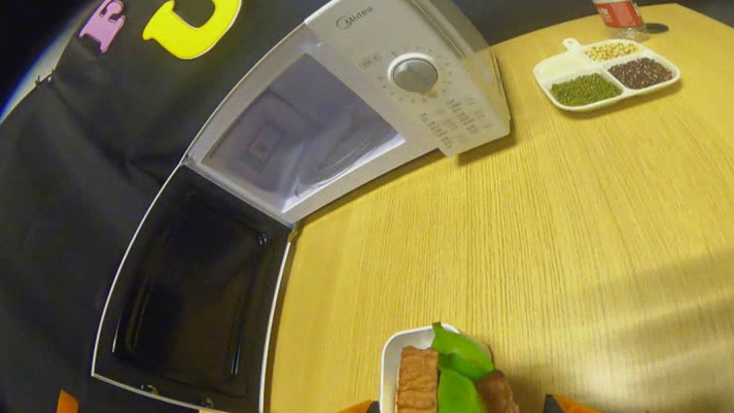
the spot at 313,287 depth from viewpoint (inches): 16.6
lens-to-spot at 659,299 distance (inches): 5.3
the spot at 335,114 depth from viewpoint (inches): 15.8
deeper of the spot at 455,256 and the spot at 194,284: spot at 194,284
